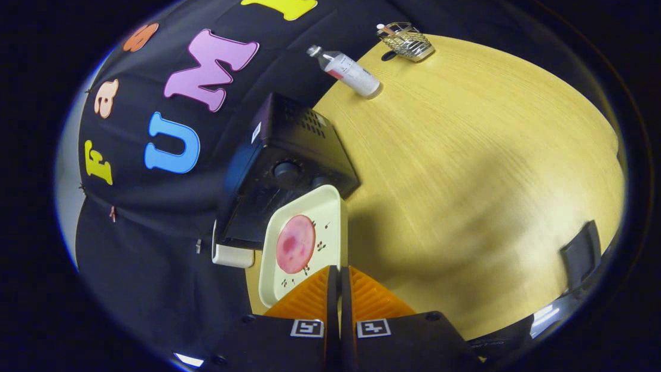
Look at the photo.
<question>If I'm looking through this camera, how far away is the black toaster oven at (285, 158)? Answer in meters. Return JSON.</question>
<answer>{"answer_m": 0.261}</answer>
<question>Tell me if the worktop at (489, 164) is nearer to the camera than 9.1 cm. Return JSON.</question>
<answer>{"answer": false}</answer>
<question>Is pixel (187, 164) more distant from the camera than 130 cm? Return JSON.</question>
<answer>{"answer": false}</answer>
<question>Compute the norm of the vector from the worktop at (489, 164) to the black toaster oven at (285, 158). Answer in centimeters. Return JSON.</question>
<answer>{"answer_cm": 27.3}</answer>
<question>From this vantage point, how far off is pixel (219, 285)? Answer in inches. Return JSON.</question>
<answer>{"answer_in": 27.0}</answer>
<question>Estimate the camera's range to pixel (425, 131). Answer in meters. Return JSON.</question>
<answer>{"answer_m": 0.281}</answer>
